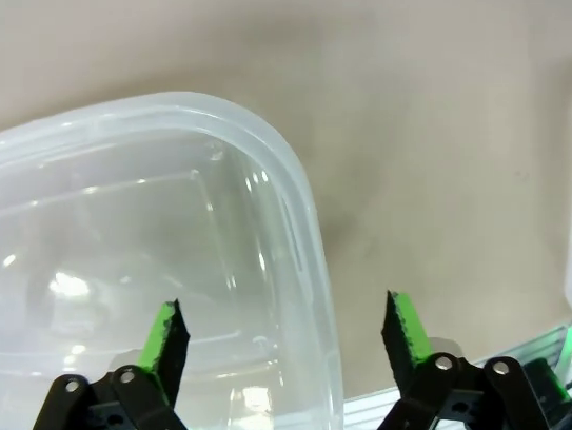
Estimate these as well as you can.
The estimated depth of the spot at pixel <45, 8> from the camera is 15cm.
Of the pair the spot at pixel <161, 204> and the spot at pixel <465, 348>, the one farther out is the spot at pixel <465, 348>.
The spot at pixel <377, 374> has a depth from the camera of 27cm.
The depth of the spot at pixel <559, 86> is 18cm.
